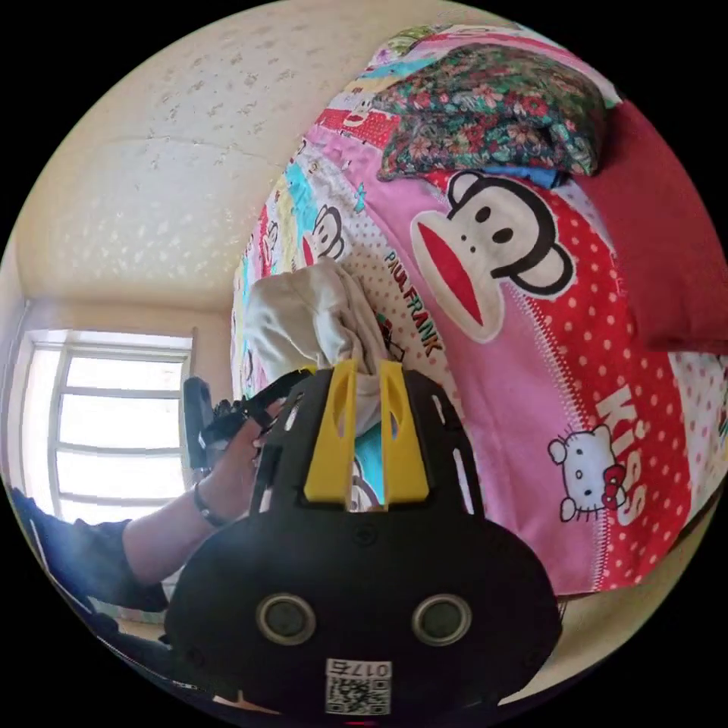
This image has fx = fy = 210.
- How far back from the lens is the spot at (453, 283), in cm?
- ~22.1 cm.
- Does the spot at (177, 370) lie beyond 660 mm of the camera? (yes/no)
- Yes.
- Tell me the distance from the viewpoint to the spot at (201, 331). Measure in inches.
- ~57.2 in.
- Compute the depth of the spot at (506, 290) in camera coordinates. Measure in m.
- ~0.173 m.
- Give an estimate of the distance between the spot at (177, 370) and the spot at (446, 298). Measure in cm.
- ~206.9 cm.
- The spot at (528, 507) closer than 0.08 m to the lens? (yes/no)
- No.
